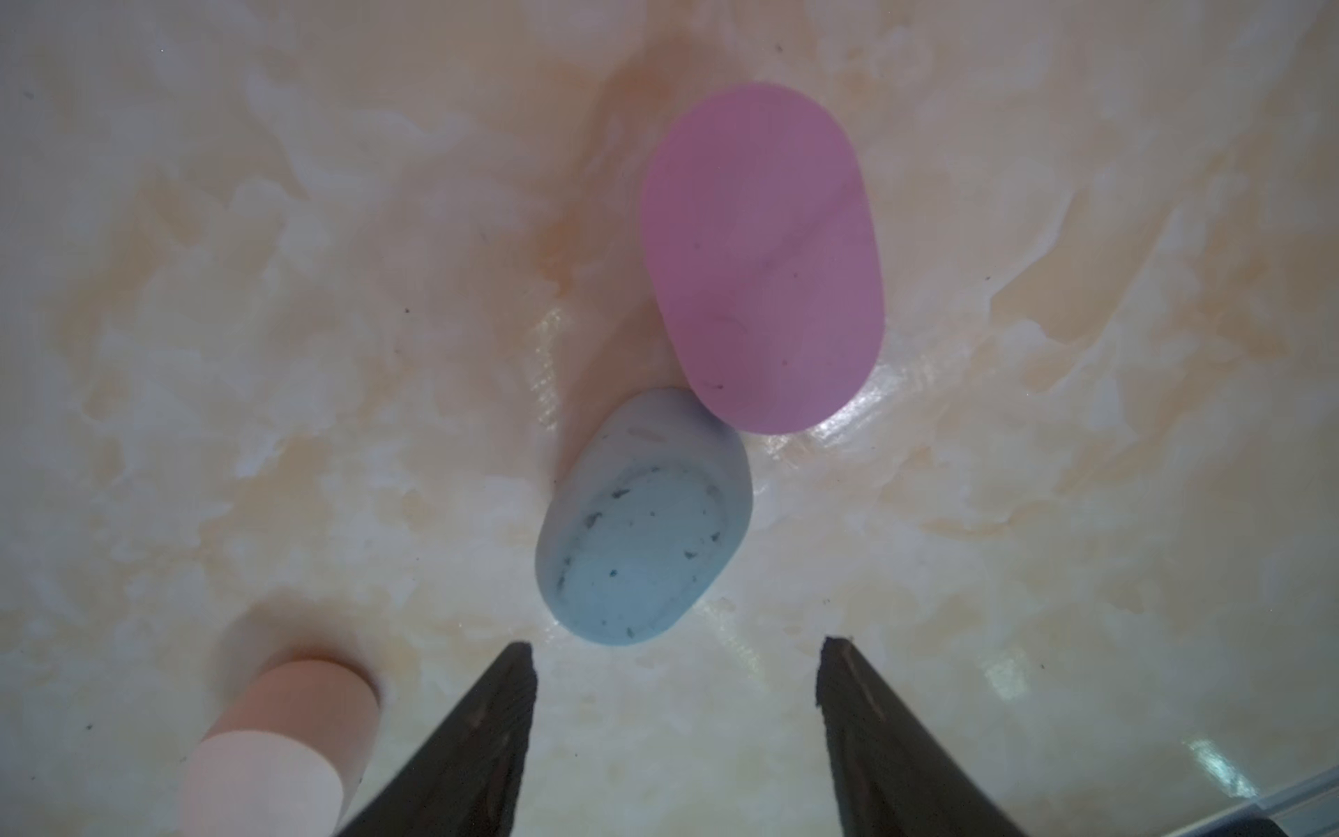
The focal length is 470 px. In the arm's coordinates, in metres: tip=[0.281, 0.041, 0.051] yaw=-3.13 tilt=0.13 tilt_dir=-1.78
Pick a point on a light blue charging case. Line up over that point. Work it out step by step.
Light blue charging case: at (645, 519)
Where the gripper would land: (674, 626)
Offset right in the picture ~ -0.007 m
Offset up in the picture ~ 0.027 m
Picture right, in the arm's axes = (cos(yaw), sin(yaw)) = (cos(-3.13), sin(-3.13)) = (-1.000, -0.012)
Picture up, in the arm's axes = (-sin(yaw), cos(yaw)) = (0.012, -1.000)
Move = offset right * picture right + offset up * picture up = -0.007 * (-1.000, -0.012) + 0.027 * (0.012, -1.000) = (0.007, -0.027) m
Target = tip + move = (0.281, 0.041) + (0.007, -0.027) = (0.288, 0.014) m
Distance to move = sqrt(0.007**2 + (-0.027)**2) = 0.028 m
Lined up before moving (within 0.02 m)? 0.028 >= 0.02, so no
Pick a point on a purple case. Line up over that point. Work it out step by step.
Purple case: at (760, 261)
Where the gripper would land: (674, 626)
Offset right in the picture ~ 0.015 m
Offset up in the picture ~ 0.074 m
Picture right, in the arm's axes = (cos(yaw), sin(yaw)) = (cos(-3.13), sin(-3.13)) = (-1.000, -0.012)
Picture up, in the arm's axes = (-sin(yaw), cos(yaw)) = (0.012, -1.000)
Move = offset right * picture right + offset up * picture up = 0.015 * (-1.000, -0.012) + 0.074 * (0.012, -1.000) = (-0.014, -0.074) m
Target = tip + move = (0.281, 0.041) + (-0.014, -0.074) = (0.267, -0.033) m
Distance to move = sqrt((-0.014)**2 + (-0.074)**2) = 0.075 m
Lined up before moving (within 0.02 m)? 0.075 >= 0.02, so no
